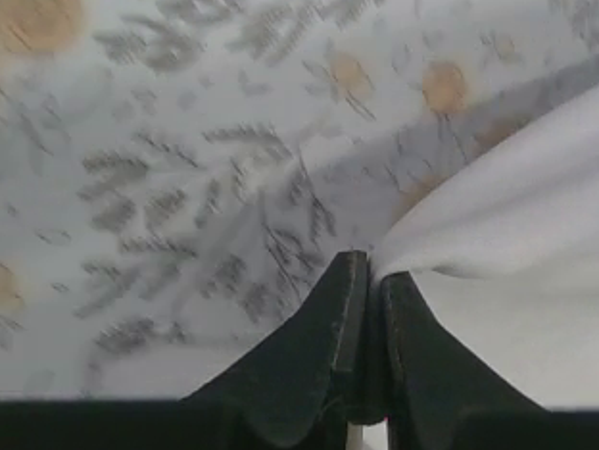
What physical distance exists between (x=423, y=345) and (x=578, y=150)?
0.198 m

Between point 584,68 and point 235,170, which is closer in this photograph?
point 235,170

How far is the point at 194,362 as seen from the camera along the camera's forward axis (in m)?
0.276

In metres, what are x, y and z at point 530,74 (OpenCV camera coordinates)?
(0.091, -0.059, 0.286)

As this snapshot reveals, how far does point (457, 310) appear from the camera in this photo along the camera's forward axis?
27.7 cm

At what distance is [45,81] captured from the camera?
9.82 inches

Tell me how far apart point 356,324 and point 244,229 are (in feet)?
0.551

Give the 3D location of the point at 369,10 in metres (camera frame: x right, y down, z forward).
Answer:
(0.025, -0.077, 0.268)

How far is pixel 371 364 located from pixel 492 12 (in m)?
0.220

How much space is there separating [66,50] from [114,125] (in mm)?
28

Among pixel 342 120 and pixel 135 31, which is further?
pixel 342 120

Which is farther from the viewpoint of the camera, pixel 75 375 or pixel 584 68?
pixel 584 68

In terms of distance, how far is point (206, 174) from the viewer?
0.872 ft

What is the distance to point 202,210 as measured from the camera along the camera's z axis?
267mm

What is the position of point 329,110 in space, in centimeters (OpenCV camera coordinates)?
(1.1, -4.1, 27.1)

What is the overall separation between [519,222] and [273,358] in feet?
0.609

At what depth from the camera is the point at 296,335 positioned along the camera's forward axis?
10.1 cm

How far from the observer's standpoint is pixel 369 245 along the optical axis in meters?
0.283

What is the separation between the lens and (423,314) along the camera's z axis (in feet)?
0.355

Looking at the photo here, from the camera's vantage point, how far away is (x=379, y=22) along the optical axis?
0.884ft

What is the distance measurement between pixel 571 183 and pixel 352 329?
189 mm
